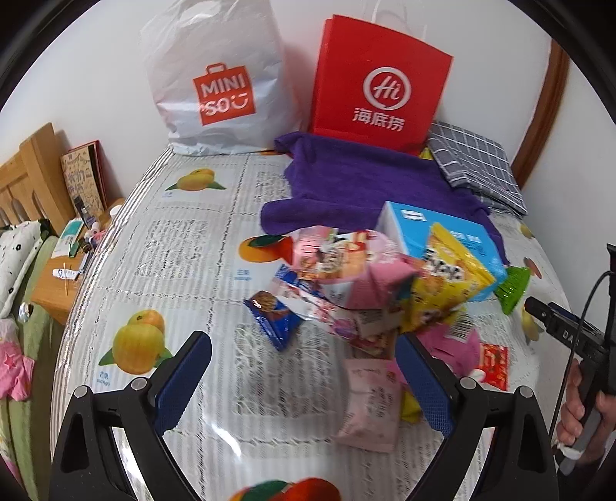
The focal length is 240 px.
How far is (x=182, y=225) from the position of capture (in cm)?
24.8

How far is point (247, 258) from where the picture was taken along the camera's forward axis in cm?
23.1

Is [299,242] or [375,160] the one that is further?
[375,160]

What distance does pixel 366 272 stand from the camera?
0.500 feet

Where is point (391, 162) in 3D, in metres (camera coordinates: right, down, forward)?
(0.167, -0.199, 0.394)

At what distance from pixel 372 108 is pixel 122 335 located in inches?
18.58

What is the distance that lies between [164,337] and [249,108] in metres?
0.33

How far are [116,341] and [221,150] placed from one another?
34.1 centimetres

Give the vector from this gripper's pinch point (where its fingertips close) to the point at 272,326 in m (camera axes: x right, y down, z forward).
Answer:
(-0.024, 0.012, 0.051)

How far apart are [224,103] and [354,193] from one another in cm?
24.7

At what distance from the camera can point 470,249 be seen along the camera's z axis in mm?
203

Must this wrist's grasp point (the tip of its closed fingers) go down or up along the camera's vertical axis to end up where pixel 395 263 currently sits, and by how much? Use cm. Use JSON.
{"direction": "up", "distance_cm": 3.8}

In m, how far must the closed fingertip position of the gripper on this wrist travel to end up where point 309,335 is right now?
0.07

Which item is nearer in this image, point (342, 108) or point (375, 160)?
point (342, 108)

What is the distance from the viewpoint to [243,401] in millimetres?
151

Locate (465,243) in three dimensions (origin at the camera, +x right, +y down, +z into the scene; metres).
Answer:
(0.173, -0.026, 0.208)

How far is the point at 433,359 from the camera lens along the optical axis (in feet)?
0.26

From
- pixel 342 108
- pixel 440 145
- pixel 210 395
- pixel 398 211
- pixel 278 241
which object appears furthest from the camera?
pixel 440 145

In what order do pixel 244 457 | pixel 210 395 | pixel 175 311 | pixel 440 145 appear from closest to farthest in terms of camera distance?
pixel 244 457 < pixel 210 395 < pixel 175 311 < pixel 440 145

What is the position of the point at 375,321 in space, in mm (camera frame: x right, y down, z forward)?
(58, 43, 180)

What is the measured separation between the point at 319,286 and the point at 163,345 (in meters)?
0.14

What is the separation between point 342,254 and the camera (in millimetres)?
156

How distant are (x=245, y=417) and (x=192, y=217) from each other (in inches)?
8.80

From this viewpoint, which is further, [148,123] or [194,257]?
[148,123]

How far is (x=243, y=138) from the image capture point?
0.34 m

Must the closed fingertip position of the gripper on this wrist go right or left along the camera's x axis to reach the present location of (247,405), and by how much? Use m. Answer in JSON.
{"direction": "left", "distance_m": 0.041}

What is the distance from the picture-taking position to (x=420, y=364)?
0.08 m
